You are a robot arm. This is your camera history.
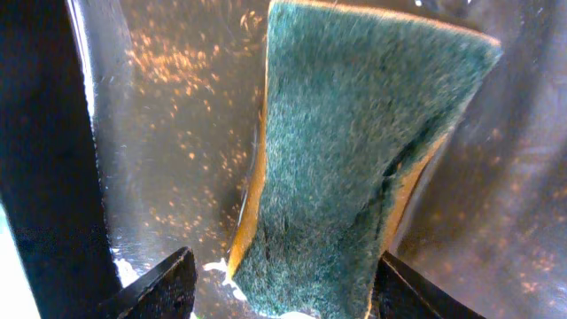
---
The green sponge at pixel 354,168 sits 0.091 metres from the camera.
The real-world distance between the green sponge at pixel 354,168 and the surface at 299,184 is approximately 0.018 metres.
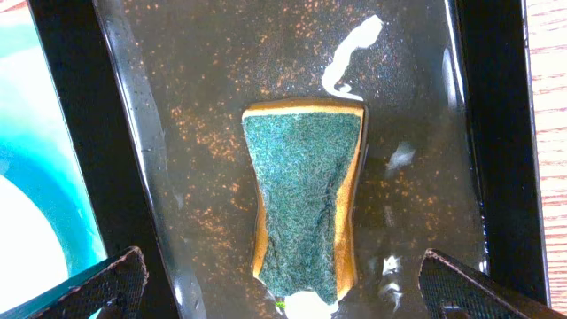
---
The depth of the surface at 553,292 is 0.144 metres.
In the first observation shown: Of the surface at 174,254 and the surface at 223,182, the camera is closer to the surface at 174,254.
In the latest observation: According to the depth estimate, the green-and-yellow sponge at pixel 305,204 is 0.127 metres from the camera.
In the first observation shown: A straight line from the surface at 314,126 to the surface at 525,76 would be 0.061 metres long.
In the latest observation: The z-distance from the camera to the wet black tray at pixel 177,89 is 0.158 metres.
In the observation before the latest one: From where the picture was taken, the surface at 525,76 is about 0.081 metres away.
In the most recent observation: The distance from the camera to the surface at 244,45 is 0.148 metres.
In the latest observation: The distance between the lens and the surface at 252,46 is 0.147 metres.
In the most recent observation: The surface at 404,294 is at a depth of 0.153 metres.
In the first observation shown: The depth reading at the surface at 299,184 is 0.094 metres.
